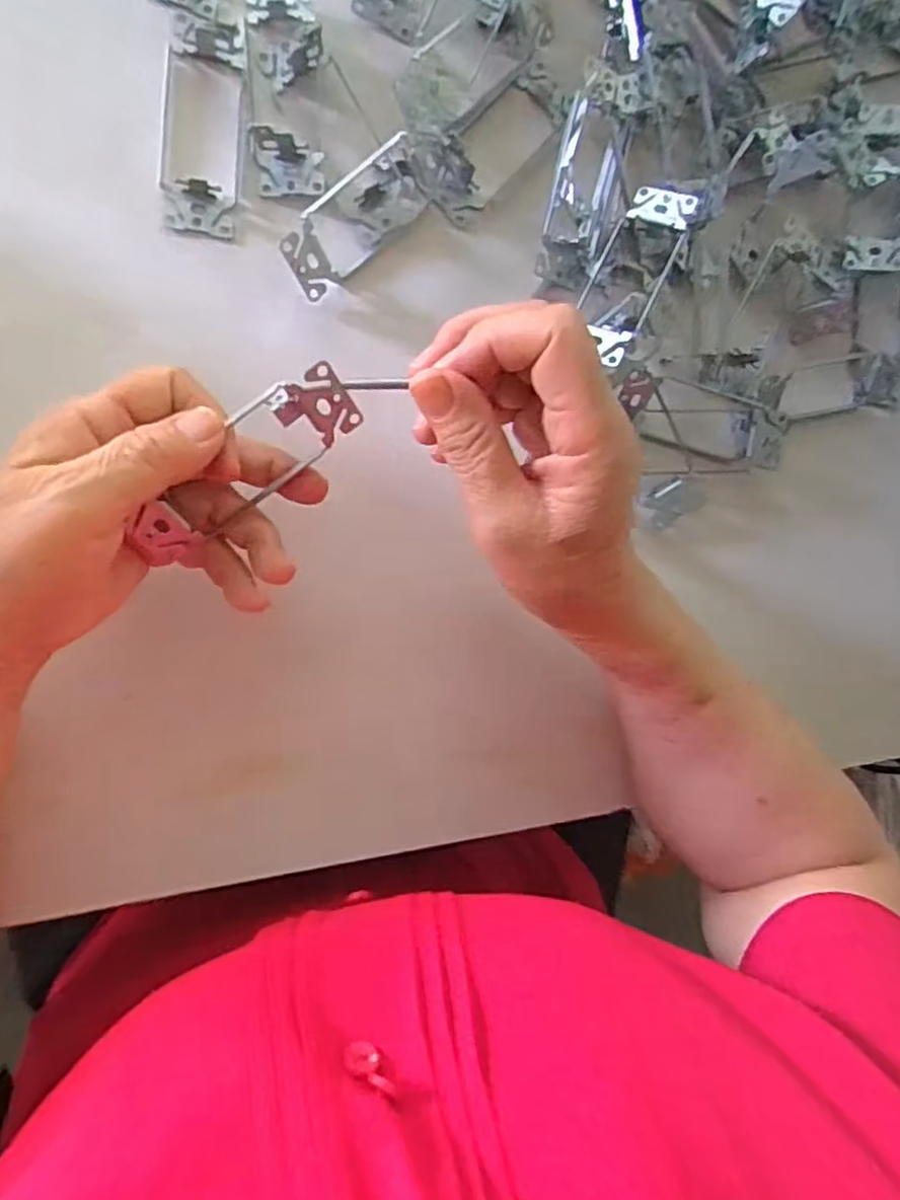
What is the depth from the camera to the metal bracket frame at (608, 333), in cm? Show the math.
Opposite edges: (689, 194), (602, 366)
True size across the line of sight ≈ 10.7 cm
Size in the image = √((689 − 602)² + (366 − 194)²) = 193 px
Focal length ≈ 690 px
Depth = focal length × true size / size in the image = 690 × 10.7 / 193 = 38.3 cm
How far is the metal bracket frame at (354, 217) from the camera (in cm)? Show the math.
Opposite edges: (283, 258), (414, 147)
True size across the line of sight ≈ 8.7 cm
Size in the image = √((414 − 283)² + (258 − 147)²) = 172 px
Depth = focal length × true size / size in the image = 690 × 8.7 / 172 = 34.9 cm
